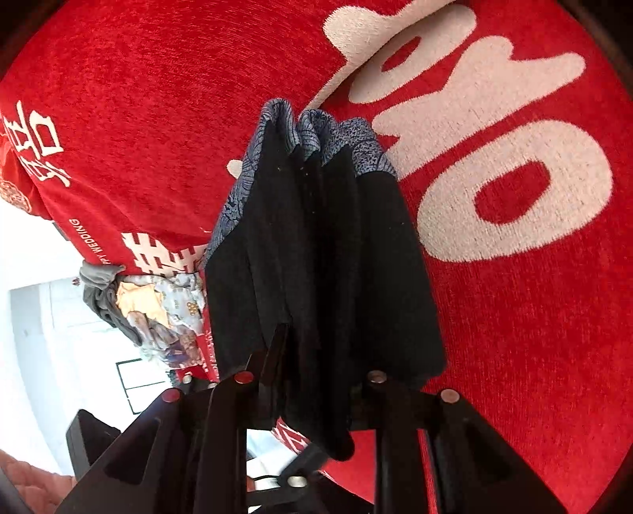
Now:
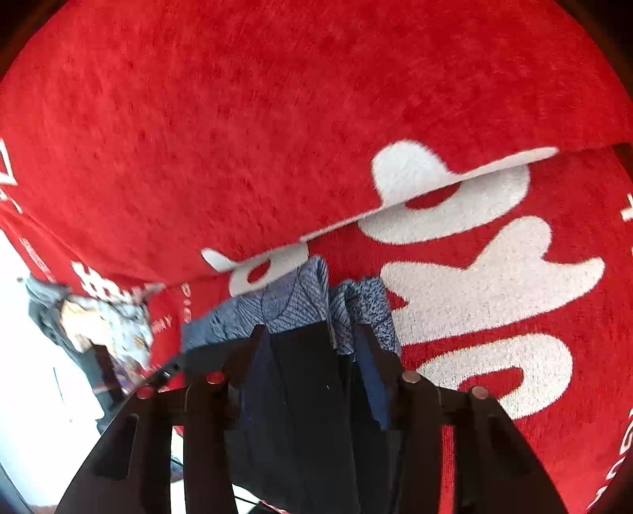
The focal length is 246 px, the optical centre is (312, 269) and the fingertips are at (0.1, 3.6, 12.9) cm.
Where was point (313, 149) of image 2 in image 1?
[280, 36]
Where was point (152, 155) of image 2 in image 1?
[172, 83]
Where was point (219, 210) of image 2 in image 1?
[230, 114]
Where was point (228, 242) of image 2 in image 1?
[244, 145]
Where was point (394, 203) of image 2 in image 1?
[355, 56]
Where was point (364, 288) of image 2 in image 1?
[346, 123]
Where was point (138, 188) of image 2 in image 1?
[167, 115]
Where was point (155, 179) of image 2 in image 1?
[178, 102]
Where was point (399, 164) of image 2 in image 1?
[342, 23]
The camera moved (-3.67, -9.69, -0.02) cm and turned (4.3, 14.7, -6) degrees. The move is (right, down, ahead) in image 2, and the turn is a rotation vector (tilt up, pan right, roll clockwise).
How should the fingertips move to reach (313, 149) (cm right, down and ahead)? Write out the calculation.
Match in image 1: (280, 36)
Lens distortion: too large to triangulate
Estimated depth: about 11.7 cm
Right of the camera: about 0.1 cm
Down from the camera: about -6.3 cm
From the fingertips = (right, down, depth) - fingertips = (0.1, -6.3, 11.7) - (0.1, 3.6, 12.9) = (0.0, -9.9, -1.2) cm
Is that point where the fingertips would close? no
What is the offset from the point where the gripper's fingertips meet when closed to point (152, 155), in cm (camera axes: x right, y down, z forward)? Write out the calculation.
Match in image 1: (172, 83)
Lens distortion: too large to triangulate
Estimated depth: about 12.2 cm
Right of the camera: about -10.4 cm
Down from the camera: about -7.4 cm
From the fingertips = (right, down, depth) - fingertips = (-10.4, -7.4, 12.2) - (0.1, 3.6, 12.9) = (-10.5, -11.0, -0.7) cm
Is that point where the fingertips would close? no
